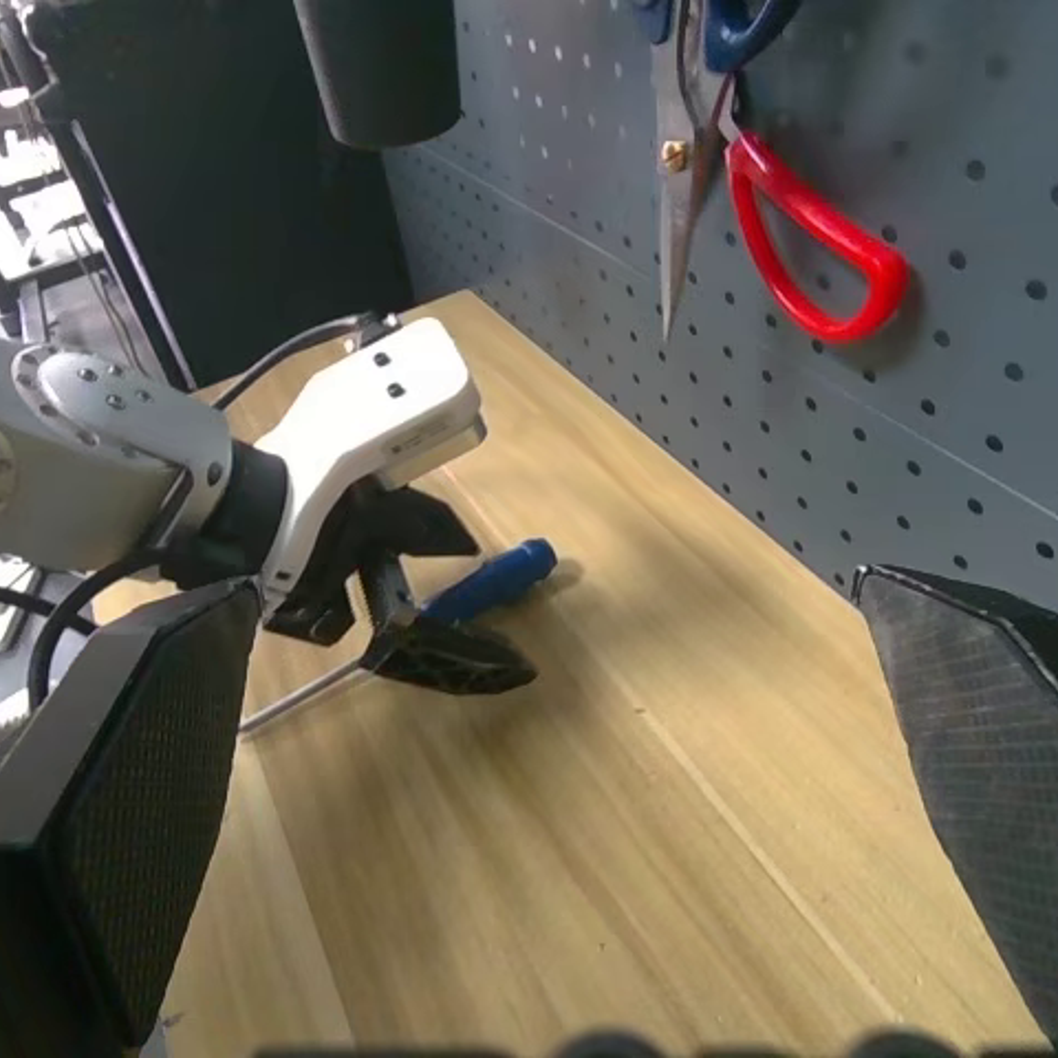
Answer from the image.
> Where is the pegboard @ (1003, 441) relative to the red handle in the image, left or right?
Right.
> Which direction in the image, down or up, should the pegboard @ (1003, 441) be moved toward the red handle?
Up.
